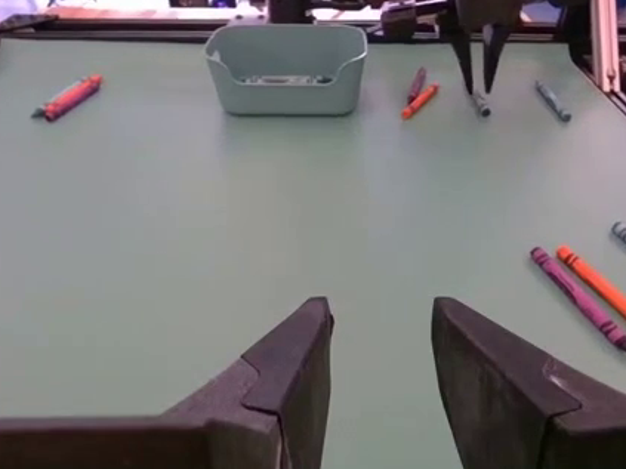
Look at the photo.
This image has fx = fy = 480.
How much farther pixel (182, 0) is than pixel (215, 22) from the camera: 59.8 inches.
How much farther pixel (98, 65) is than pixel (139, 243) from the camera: 9.6 inches.
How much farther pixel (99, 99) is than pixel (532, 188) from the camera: 5.0 inches.
